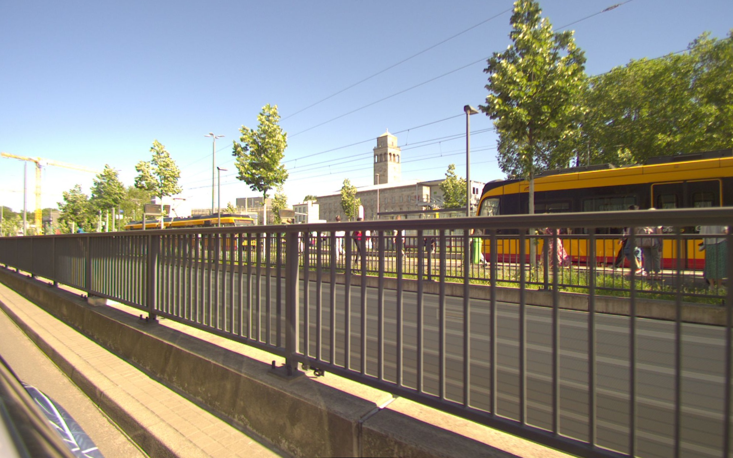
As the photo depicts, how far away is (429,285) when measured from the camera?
8304 mm

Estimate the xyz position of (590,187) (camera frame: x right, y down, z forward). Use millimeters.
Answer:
(7157, -1211, 11859)

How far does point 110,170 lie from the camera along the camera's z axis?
27876mm

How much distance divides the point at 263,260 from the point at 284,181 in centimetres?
323

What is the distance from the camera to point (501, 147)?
4951 cm

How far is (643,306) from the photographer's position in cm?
581

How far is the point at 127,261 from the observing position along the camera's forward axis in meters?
4.75

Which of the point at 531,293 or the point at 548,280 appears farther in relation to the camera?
the point at 548,280

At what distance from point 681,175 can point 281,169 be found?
1261 centimetres

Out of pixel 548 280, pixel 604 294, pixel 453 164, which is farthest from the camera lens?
pixel 453 164

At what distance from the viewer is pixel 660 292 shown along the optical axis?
6.94 m

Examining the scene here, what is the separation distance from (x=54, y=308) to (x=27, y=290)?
2.72m

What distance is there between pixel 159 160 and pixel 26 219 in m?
61.2

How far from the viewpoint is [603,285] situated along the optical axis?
21.4 ft

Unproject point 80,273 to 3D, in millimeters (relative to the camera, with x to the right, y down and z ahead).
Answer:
(-4483, 712, 6099)

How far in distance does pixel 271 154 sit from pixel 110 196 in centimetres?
2067

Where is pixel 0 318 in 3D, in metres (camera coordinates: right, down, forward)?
(-6.69, 1.64, 7.08)

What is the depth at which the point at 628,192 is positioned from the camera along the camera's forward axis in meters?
11.3

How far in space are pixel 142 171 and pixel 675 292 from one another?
73.7ft

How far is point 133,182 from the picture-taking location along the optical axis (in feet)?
67.6

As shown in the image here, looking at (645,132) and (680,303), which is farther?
(645,132)

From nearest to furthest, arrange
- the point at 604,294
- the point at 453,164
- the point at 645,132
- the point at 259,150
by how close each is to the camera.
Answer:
the point at 604,294 → the point at 259,150 → the point at 453,164 → the point at 645,132

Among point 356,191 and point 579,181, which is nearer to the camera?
point 579,181
